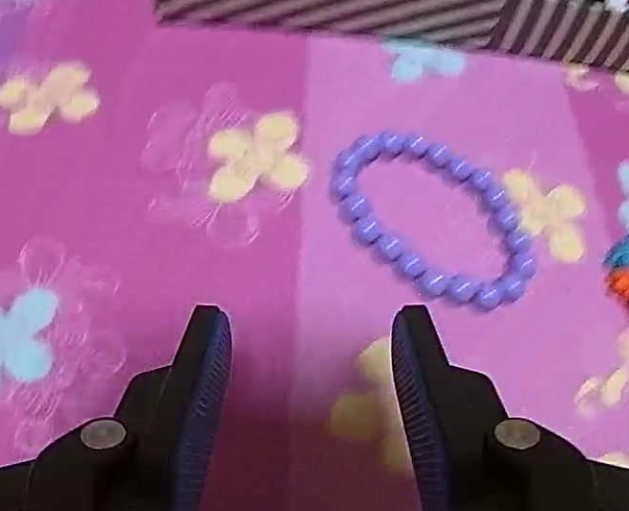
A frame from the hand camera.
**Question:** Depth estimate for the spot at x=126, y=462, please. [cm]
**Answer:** Seen from the camera, the spot at x=126, y=462 lies at a depth of 7.7 centimeters.

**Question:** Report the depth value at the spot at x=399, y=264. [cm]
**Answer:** The camera is separated from the spot at x=399, y=264 by 18.8 centimeters.

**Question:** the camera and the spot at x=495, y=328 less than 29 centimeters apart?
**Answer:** Yep.

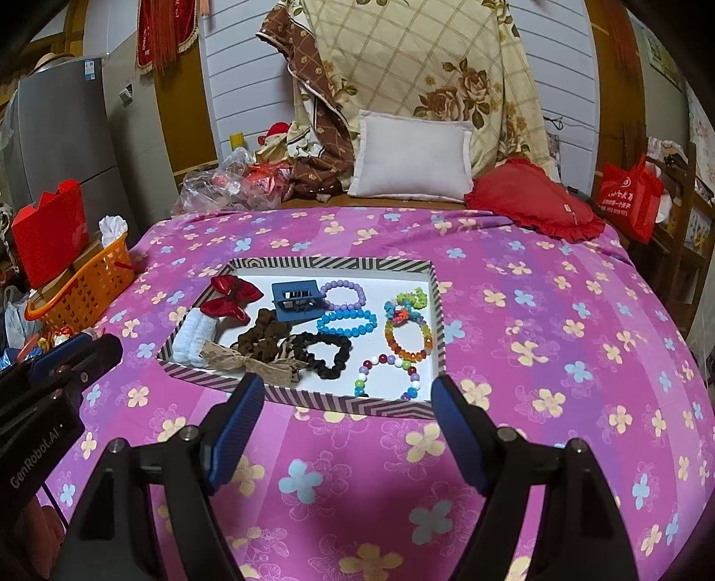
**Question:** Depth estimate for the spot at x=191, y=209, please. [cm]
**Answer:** Seen from the camera, the spot at x=191, y=209 lies at a depth of 77.9 centimeters.

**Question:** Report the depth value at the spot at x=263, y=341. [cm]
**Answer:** The camera is separated from the spot at x=263, y=341 by 29.0 centimeters.

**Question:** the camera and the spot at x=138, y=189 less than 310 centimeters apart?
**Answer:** Yep.

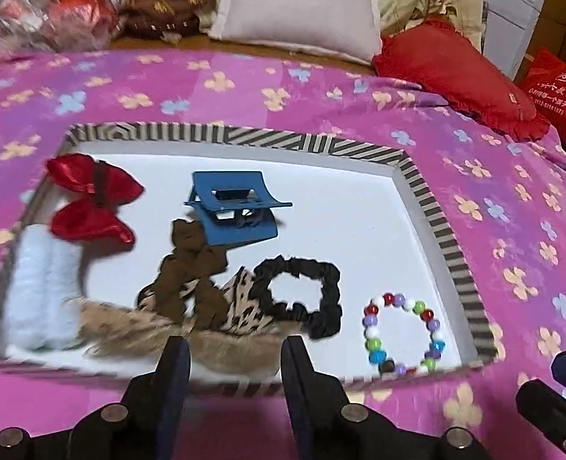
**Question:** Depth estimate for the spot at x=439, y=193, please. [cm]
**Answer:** Seen from the camera, the spot at x=439, y=193 lies at a depth of 37.7 centimeters.

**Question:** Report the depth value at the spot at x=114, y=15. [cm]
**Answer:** The camera is separated from the spot at x=114, y=15 by 62.0 centimeters.

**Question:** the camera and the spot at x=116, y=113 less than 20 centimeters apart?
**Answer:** Nope.

